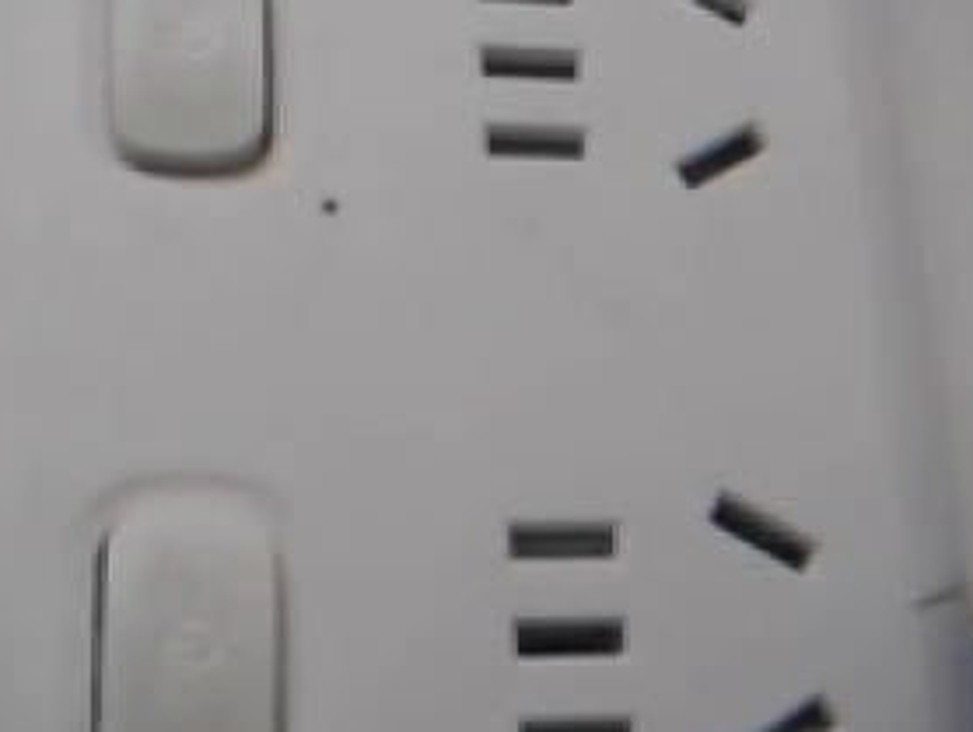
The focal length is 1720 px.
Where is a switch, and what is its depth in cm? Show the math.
Pixel: (194, 576)
Endpoints: (99, 647), (281, 647)
Apparent span = 281 - 99 = 182 px
Physical span ≈ 1.1 cm
Depth = focal length · physical span / apparent span = 1720 · 1.1 / 182 = 10.4 cm
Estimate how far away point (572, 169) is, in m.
0.123
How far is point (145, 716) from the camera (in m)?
0.104
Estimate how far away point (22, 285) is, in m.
0.113
